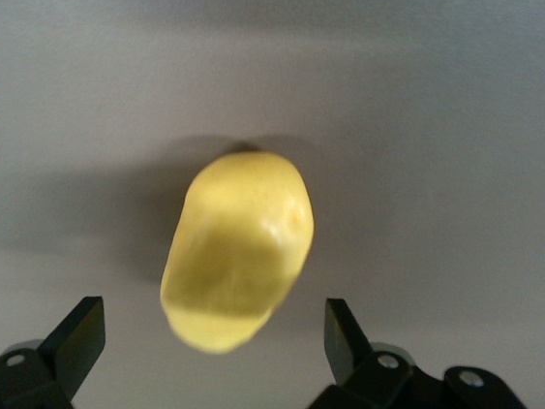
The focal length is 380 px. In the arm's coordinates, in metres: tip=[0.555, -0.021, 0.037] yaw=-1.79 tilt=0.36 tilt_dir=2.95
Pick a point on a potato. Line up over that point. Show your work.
Potato: pixel (237, 247)
Where the gripper would land: (214, 322)
Gap right in the picture ≈ 0.011 m
Gap up in the picture ≈ 0.046 m
Picture right, in the arm's axes = (cos(yaw), sin(yaw)) = (cos(-1.79), sin(-1.79)) = (-0.217, -0.976)
Picture up, in the arm's axes = (-sin(yaw), cos(yaw)) = (0.976, -0.217)
Move = gap right * picture right + gap up * picture up = 0.011 * (-0.217, -0.976) + 0.046 * (0.976, -0.217) = (0.043, -0.021) m
Goal = tip + move = (0.555, -0.021) + (0.043, -0.021) = (0.598, -0.042) m
Length of the move = sqrt(0.043^2 + (-0.021)^2) = 0.048 m
Lined up before the move (within 0.02 m)? 0.048 >= 0.02, so no
